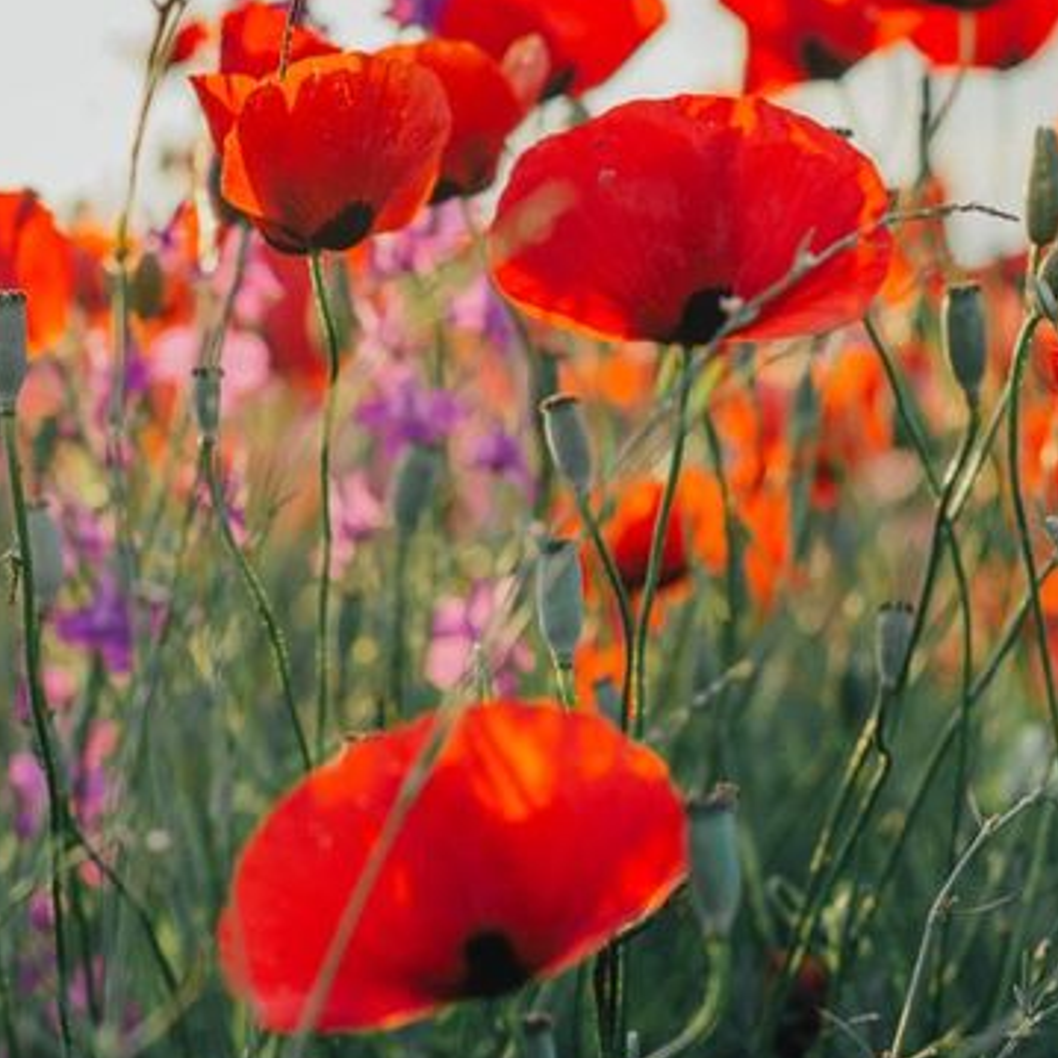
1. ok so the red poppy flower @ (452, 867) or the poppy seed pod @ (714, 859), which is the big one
The red poppy flower.
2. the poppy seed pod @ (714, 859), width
0.007 meters.
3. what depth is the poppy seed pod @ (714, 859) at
0.476 meters.
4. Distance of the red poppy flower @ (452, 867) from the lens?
0.484 meters.
